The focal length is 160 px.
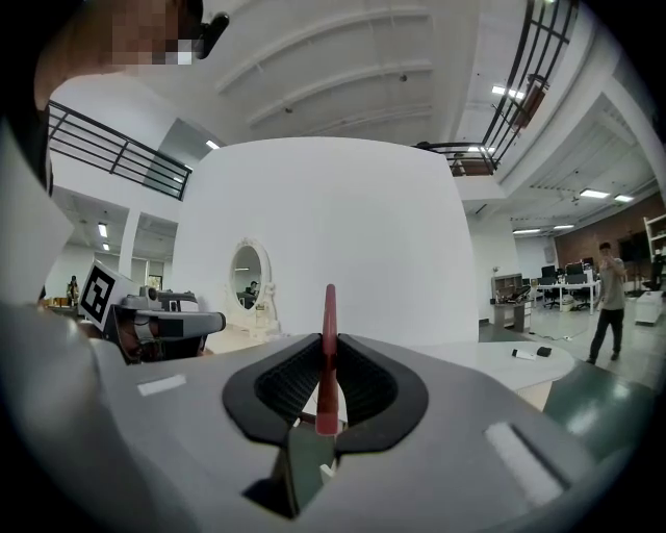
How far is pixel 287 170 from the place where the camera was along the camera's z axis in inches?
53.60

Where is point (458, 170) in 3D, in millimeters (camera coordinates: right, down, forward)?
(2475, -1830, 2350)

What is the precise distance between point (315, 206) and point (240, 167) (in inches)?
55.31

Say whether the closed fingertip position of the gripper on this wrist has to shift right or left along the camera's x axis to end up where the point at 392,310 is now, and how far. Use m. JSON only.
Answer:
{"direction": "right", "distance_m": 0.377}

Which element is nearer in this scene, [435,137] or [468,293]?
[468,293]

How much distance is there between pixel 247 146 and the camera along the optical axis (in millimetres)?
1731

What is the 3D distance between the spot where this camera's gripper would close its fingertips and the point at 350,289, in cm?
93.2

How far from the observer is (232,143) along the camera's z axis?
12.570ft

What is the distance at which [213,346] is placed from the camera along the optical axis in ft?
2.85

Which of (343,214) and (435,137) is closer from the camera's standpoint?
(343,214)

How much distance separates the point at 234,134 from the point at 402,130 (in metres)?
5.61

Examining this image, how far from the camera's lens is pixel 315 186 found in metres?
1.22

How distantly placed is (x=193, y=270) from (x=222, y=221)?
2.902 feet

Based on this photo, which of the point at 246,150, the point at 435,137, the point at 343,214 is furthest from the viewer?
the point at 435,137

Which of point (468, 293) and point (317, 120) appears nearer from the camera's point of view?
point (468, 293)

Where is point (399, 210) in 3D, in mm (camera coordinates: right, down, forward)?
(439, -346, 973)

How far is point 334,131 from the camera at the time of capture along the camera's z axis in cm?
451.5

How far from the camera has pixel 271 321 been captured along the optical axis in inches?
45.18

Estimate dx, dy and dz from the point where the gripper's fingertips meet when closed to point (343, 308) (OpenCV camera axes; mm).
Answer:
(80, 252, 913)

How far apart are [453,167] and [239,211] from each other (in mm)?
3673

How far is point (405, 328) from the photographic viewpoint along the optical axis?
2.869 feet

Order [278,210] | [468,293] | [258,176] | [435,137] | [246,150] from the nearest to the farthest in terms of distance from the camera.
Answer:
[468,293] → [278,210] → [258,176] → [246,150] → [435,137]

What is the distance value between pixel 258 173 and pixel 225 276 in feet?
3.85

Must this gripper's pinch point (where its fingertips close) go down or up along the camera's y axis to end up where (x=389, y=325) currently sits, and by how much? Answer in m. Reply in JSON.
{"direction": "down", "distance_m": 0.335}

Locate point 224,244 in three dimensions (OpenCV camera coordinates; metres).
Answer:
(-1.217, -0.210, 1.554)

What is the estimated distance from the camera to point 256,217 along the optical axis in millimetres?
1415

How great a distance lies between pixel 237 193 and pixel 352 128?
4989 mm
